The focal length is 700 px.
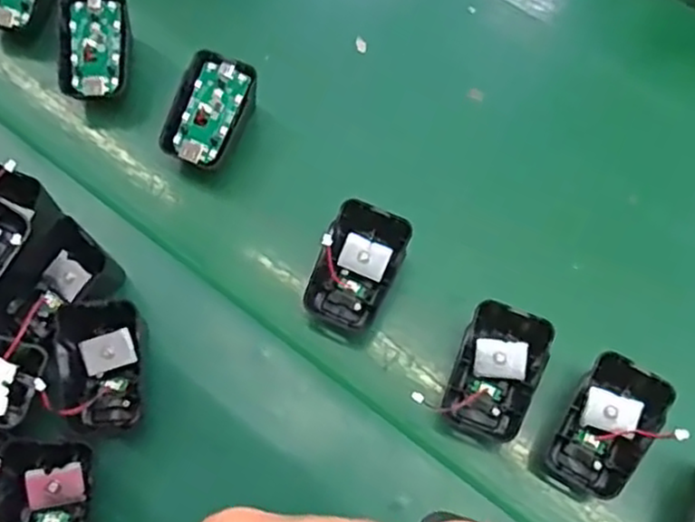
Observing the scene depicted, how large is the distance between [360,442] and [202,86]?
0.774 feet

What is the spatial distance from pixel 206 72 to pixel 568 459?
31.1cm

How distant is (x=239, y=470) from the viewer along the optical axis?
373 mm

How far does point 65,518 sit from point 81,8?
1.019 ft

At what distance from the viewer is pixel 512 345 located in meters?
0.38

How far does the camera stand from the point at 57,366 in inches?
14.38

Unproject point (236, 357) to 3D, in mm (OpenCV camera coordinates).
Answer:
(-64, 55, 400)

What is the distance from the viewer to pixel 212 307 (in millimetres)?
418

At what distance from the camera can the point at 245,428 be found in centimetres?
38.2

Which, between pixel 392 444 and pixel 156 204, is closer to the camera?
pixel 392 444

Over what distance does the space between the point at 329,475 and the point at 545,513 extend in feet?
0.39

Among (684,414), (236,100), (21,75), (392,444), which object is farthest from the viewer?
(684,414)

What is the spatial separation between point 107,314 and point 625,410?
0.913ft

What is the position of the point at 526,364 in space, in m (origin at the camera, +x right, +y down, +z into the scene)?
(0.097, 0.057, 0.379)

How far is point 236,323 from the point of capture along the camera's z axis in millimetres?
413

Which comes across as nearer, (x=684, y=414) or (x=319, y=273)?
(x=319, y=273)

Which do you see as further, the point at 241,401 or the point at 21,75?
the point at 21,75

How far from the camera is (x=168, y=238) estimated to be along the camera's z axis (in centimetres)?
43.8

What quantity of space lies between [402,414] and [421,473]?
0.135 feet

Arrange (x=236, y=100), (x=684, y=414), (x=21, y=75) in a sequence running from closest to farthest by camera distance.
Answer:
(x=236, y=100) < (x=21, y=75) < (x=684, y=414)

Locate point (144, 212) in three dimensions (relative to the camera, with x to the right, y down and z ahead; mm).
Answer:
(-127, -30, 441)

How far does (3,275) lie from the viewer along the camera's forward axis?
379 millimetres

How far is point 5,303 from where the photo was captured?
38.5 cm
